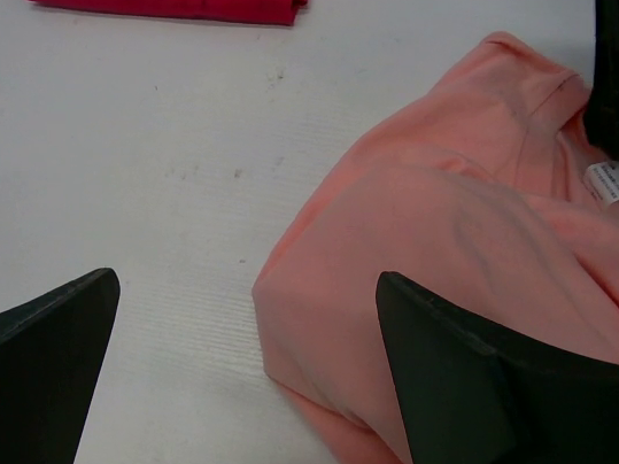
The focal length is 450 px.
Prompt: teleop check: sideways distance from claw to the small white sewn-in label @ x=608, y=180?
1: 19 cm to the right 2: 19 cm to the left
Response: 1

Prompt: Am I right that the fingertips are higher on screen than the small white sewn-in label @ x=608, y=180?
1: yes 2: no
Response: 2

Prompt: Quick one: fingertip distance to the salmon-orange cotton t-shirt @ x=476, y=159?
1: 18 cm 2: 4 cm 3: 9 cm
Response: 1

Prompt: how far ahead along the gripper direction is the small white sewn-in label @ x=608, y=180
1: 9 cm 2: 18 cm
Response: 1

